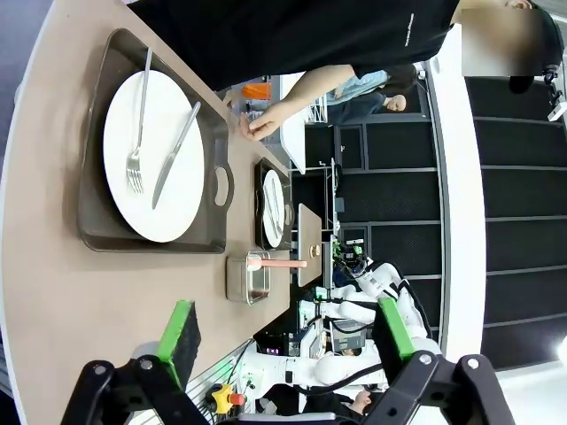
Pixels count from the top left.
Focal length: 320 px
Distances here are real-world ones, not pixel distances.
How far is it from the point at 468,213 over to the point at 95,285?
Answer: About 418.0 cm, straight-line.
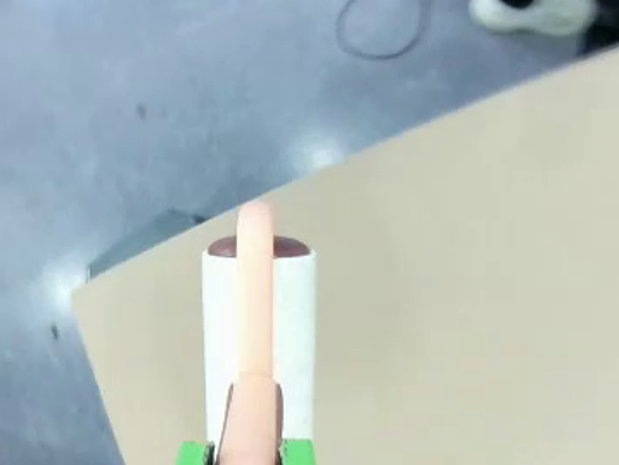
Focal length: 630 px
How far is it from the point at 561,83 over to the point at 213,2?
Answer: About 127.4 cm, straight-line.
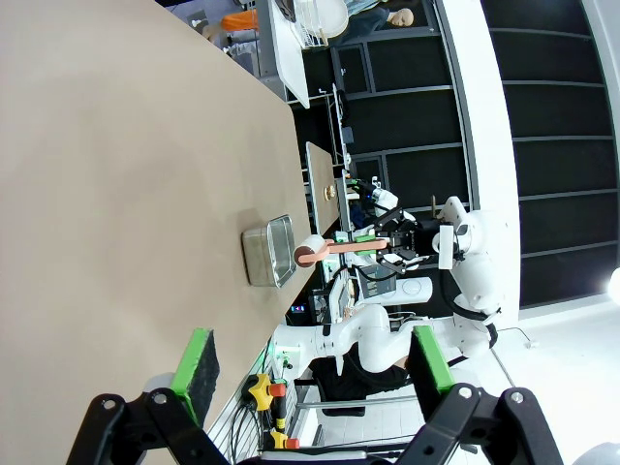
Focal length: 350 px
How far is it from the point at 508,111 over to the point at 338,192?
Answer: About 229.9 cm, straight-line.
